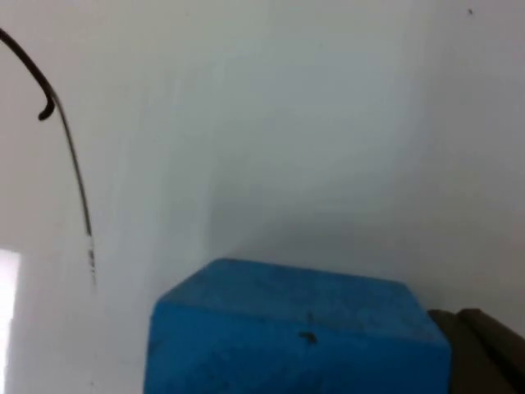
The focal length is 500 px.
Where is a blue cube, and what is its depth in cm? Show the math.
Location: (244, 326)
Opposite edges: (150, 326), (436, 326)
Size in pixels = 436 - 150 = 286 px
Physical size ≈ 5.4 cm
Distance from the camera = focal length × physical size / size in pixels = 500 × 5.4 / 286 = 9.4 cm
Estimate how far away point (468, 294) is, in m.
0.13
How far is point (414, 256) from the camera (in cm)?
12.9
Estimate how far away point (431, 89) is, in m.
0.13
